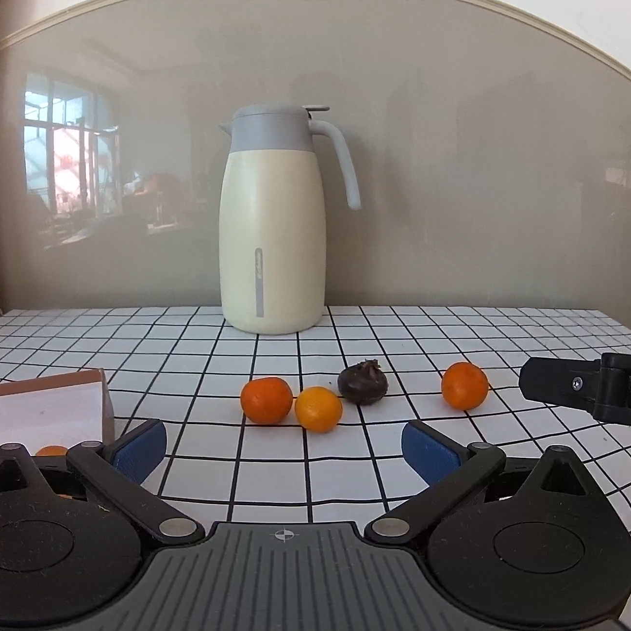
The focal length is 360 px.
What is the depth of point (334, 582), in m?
0.047
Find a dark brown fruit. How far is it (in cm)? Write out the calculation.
Position in the image: (361, 384)
Edges: (355, 365), (370, 403)
Apparent size = sqrt((370 - 355)^2 + (403 - 365)^2) = 41 px
Physical size ≈ 3.6 cm
Depth = focal length * physical size / apparent size = 360 * 3.6 / 41 = 31.6 cm
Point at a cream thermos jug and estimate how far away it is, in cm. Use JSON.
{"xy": [273, 205], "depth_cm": 38.3}
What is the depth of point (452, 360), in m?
0.375
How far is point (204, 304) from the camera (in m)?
0.570
